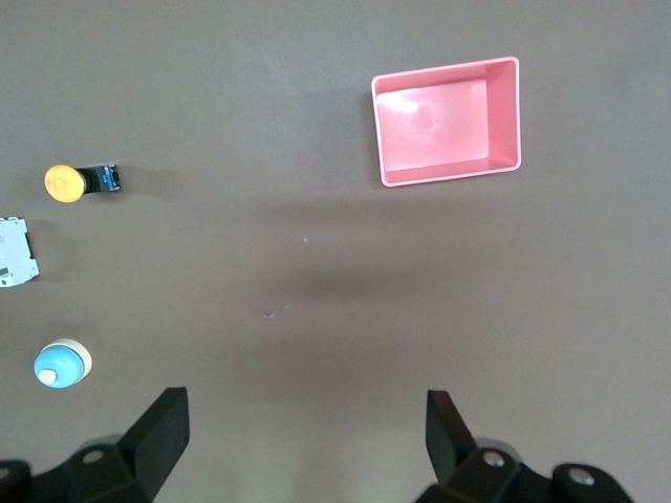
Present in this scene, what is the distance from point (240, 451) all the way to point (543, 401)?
1.452 feet

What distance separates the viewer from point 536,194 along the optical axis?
49.4 cm

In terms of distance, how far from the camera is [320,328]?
21.33 inches

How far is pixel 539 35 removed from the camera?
0.447 m

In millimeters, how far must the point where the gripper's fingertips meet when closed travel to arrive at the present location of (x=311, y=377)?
414

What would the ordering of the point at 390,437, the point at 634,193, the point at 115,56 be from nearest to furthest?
1. the point at 115,56
2. the point at 634,193
3. the point at 390,437

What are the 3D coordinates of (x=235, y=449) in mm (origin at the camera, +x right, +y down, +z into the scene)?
(-151, 289, 594)

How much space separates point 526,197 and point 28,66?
0.603 m

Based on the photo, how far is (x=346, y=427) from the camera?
0.582 meters

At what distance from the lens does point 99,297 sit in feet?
1.749

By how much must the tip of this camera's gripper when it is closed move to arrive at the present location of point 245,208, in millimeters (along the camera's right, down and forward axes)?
(-103, -115, 336)

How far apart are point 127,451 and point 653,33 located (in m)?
0.605

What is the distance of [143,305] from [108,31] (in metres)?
0.328

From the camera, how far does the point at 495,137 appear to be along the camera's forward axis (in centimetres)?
46.0

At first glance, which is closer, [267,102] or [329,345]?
[267,102]

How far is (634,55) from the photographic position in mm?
451

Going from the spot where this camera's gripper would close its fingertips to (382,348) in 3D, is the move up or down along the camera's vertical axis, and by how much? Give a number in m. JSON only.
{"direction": "down", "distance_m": 0.069}

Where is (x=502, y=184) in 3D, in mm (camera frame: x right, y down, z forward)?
(200, -83, 491)

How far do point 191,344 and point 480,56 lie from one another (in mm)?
509

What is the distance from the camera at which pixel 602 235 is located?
506 millimetres

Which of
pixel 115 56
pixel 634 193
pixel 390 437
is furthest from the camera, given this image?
pixel 390 437

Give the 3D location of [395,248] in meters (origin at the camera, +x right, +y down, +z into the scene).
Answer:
(0.073, -0.005, 0.513)

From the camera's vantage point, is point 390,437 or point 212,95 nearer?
point 212,95

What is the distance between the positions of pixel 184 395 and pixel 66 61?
484 mm

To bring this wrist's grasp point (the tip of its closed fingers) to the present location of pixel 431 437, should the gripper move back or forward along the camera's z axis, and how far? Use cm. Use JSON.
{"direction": "back", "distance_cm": 2.3}

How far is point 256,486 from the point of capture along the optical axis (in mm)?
612

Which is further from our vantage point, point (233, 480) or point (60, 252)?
point (233, 480)
